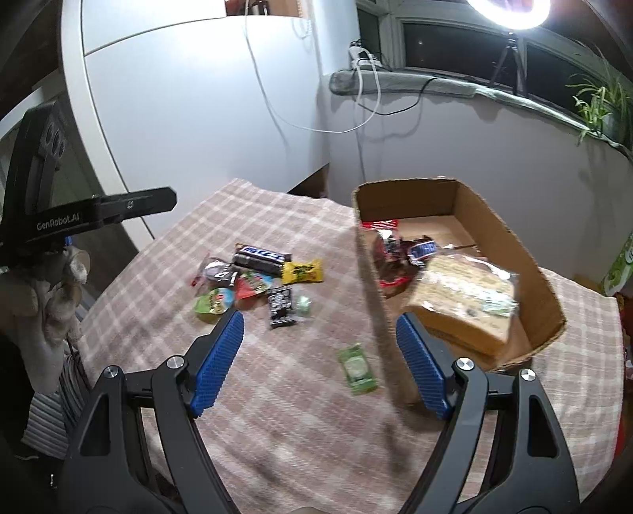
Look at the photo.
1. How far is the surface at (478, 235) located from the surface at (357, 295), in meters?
0.186m
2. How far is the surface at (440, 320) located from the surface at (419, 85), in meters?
0.593m
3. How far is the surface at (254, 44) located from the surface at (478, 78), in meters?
1.159m
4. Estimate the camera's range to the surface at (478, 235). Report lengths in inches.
10.8in
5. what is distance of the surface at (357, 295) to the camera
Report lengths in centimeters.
26.1cm
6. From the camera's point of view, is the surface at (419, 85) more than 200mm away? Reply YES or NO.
YES
